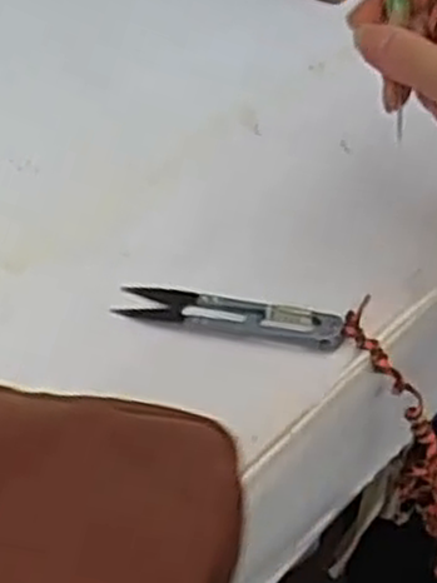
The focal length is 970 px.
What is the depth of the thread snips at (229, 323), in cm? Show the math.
Edges: (123, 290), (346, 327)
Actual span ≈ 10.0 cm
Span in pixels = √((346 - 123)² + (327 - 290)²) = 226 px
Depth = focal length · actual span / span in pixels = 970 · 10.0 / 226 = 42.9 cm
